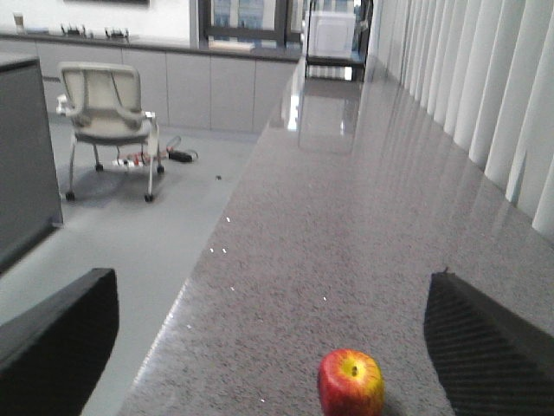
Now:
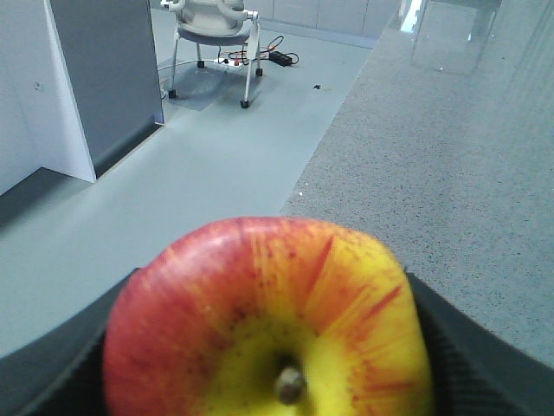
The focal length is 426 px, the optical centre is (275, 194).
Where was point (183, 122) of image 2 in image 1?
[84, 221]
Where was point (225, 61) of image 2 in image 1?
[125, 162]
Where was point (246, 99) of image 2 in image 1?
[150, 193]
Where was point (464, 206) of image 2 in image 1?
[360, 225]
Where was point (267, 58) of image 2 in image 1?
[167, 157]
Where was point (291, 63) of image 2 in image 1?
[191, 160]
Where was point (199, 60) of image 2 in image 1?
[97, 164]
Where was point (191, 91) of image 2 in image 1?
[91, 192]
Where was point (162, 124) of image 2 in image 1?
[60, 225]
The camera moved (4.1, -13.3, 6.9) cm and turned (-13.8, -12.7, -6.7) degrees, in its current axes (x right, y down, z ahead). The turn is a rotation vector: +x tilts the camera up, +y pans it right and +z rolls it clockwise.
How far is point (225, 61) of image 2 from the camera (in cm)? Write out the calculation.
In image 1: (125, 162)
Lens distortion: small
Corrected for the turn = (125, 162) rotated by (13.8, 12.7, 6.7) degrees = (231, 47)
Parallax in y = 47 − 61 = -14 px
Pixels from centre = 47 − 194 = -147 px
Depth = (focal length × move down − pixels from centre × move ahead) / parallax = (426 × (-13.3) − (-147) × 6.9) / (-14) = (-5665.8 − (-1014.3)) / (-14) = -4651.5 / (-14) = 332.2 cm
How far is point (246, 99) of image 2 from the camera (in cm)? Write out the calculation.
In image 1: (150, 193)
Lens distortion: small
Corrected for the turn = (150, 193) rotated by (13.8, 12.7, 6.7) degrees = (253, 81)
Parallax in y = 81 − 99 = -18 px
Pixels from centre = 81 − 194 = -113 px
Depth = (focal length × move down − pixels from centre × move ahead) / parallax = (426 × (-13.3) − (-113) × 6.9) / (-18) = (-5665.8 − (-779.7)) / (-18) = -4886.1 / (-18) = 271.5 cm
